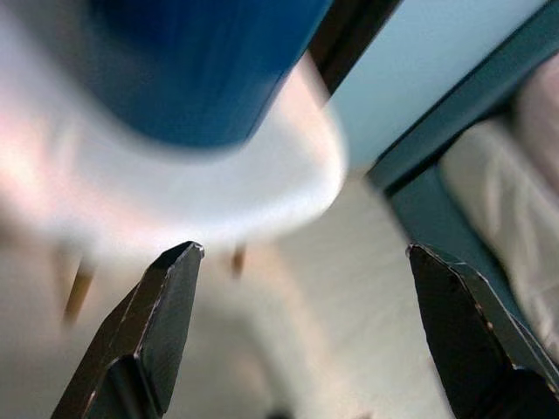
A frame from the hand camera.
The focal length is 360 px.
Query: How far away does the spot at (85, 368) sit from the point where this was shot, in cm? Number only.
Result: 6.6
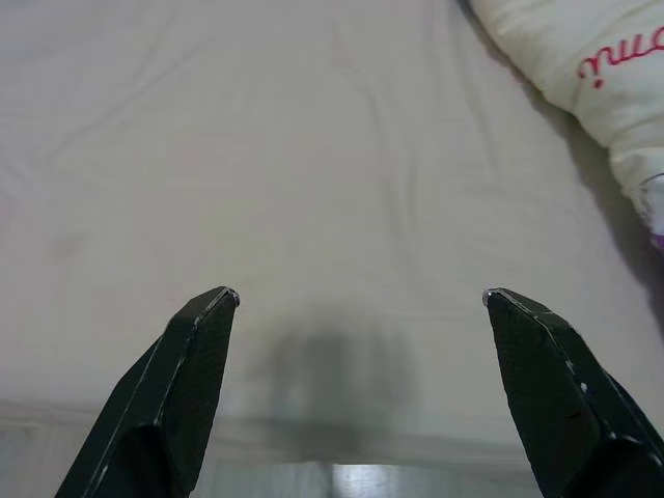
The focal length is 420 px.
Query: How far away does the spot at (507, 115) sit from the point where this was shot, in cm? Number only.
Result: 43.5
